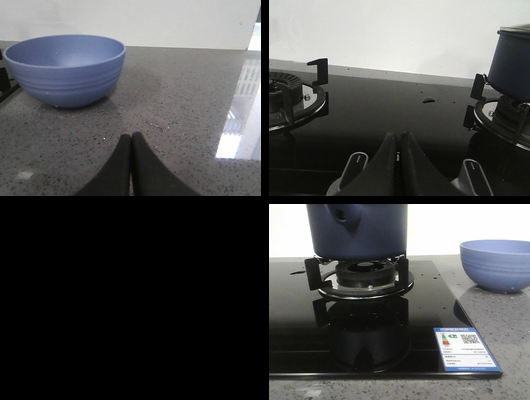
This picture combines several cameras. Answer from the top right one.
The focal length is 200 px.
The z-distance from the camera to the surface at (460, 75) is 584 mm.
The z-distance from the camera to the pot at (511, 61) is 277 mm.
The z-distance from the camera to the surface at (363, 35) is 530 mm.
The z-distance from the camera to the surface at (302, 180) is 195 mm.
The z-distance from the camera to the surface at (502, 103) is 339 mm.
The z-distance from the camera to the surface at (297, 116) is 282 mm.
